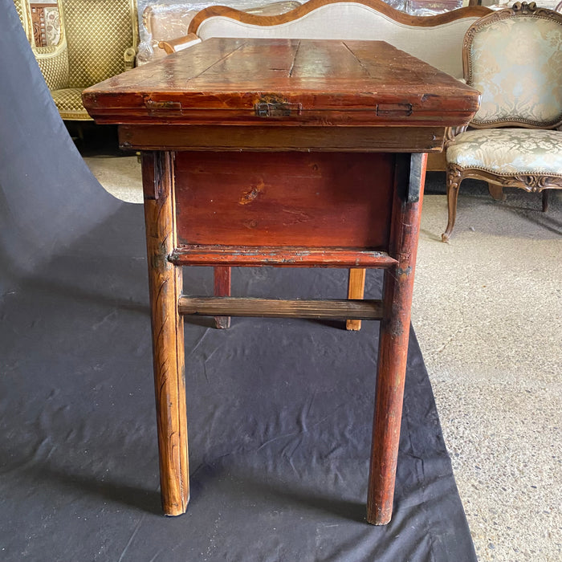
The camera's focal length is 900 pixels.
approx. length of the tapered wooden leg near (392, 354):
0.7 meters.
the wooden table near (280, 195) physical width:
0.5 meters.
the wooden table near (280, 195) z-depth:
1.6 meters.
